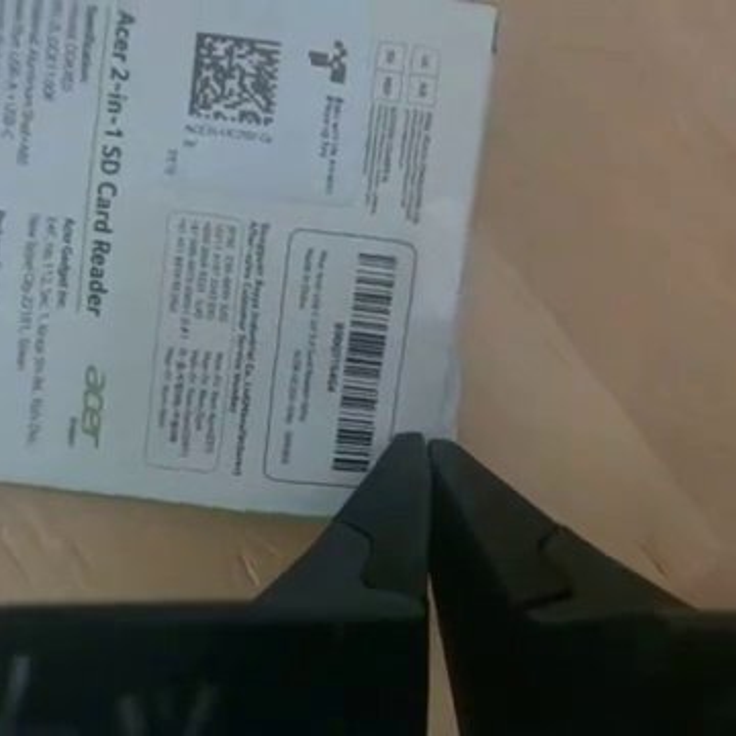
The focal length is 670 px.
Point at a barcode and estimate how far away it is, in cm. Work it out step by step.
Pixel: (379, 266)
Endpoints: (349, 471), (379, 256)
Apparent size = √((379 − 349)² + (471 − 256)²) = 217 px
Real size ≈ 3.3 cm
Depth = focal length × real size / apparent size = 670 × 3.3 / 217 = 10.2 cm
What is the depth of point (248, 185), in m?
0.099
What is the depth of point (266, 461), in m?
0.101
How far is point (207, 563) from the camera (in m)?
0.117
